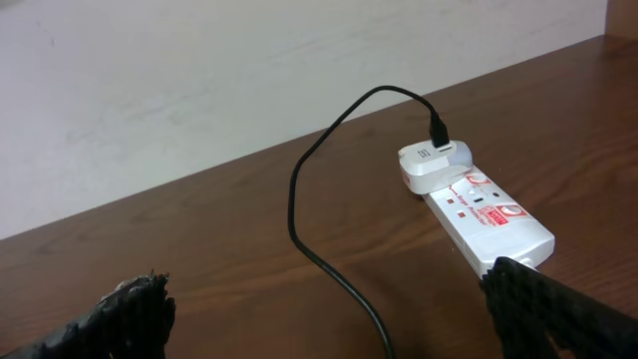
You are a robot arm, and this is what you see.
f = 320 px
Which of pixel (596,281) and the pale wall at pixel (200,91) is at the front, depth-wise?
pixel (596,281)

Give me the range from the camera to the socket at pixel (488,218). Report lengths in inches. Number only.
11.0

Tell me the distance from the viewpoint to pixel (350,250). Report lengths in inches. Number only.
13.3

